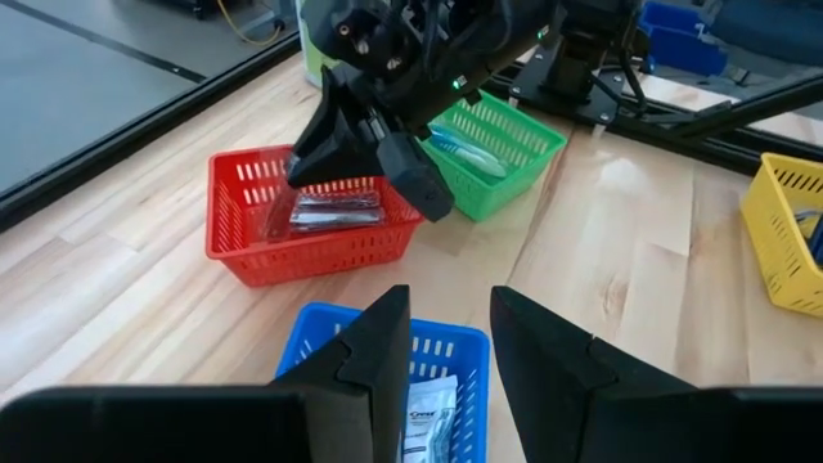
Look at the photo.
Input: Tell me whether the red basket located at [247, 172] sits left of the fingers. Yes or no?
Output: Yes
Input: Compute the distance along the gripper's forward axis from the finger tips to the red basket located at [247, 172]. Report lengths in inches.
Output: Still 9.9 in.
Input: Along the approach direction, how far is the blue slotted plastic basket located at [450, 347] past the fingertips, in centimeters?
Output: Estimated 12.0 cm.
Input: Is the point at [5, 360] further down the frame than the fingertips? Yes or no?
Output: Yes.
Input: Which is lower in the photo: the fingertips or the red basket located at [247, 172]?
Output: In the photo, the fingertips appear lower than the red basket located at [247, 172].
